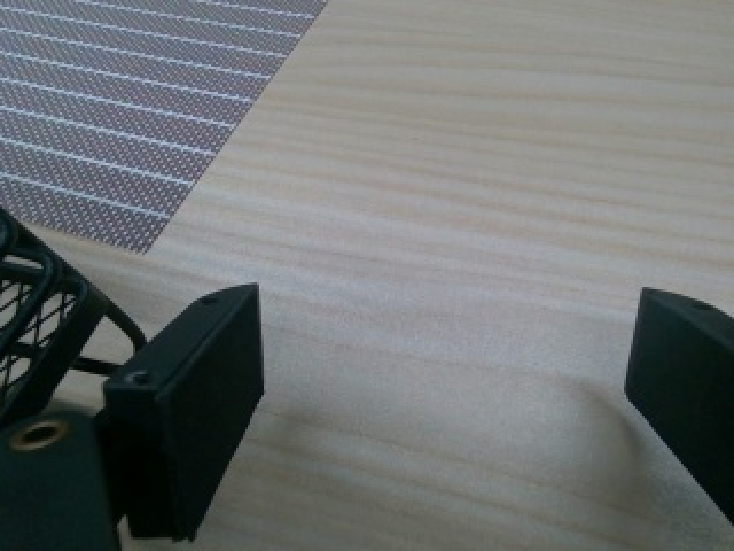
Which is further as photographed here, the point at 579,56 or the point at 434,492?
the point at 579,56

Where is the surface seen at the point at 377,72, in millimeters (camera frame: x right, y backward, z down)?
(4, -172, -70)

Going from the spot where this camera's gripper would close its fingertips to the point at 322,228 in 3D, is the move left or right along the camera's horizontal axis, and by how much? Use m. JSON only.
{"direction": "left", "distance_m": 0.028}

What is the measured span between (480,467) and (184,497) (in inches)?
2.41

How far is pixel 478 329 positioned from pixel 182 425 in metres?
0.074

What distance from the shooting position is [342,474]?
105mm

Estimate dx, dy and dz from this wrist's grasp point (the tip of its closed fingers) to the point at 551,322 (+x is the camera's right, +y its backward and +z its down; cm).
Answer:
(2.9, -0.7, 0.5)

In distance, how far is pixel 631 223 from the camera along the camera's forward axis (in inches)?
5.16

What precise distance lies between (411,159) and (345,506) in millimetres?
96

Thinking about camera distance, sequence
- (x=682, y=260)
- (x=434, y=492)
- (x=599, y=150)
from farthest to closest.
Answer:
1. (x=599, y=150)
2. (x=682, y=260)
3. (x=434, y=492)

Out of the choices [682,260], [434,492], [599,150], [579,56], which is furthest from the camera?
[579,56]

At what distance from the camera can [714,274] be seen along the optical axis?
0.121 m

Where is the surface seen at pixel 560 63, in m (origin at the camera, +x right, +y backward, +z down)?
(0.067, -0.167, -0.073)

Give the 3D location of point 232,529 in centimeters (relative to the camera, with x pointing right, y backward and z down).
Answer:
(-2.7, -10.2, 5.1)

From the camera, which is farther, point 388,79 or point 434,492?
point 388,79

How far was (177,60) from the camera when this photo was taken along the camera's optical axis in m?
0.183

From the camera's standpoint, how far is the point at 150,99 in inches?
6.78

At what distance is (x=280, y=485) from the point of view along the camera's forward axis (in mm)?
105

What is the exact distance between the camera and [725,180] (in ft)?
0.446

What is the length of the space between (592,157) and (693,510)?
0.096 meters

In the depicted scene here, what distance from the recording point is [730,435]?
0.065m

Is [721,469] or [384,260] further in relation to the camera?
[384,260]

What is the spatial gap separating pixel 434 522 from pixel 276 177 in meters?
0.101

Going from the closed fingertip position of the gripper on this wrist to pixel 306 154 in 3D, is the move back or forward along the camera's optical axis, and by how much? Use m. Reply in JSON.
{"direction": "forward", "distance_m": 0.042}

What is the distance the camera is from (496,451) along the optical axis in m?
0.105

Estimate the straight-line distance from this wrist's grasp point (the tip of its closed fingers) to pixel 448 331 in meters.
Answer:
0.012

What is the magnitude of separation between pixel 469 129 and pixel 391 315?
6.9 cm
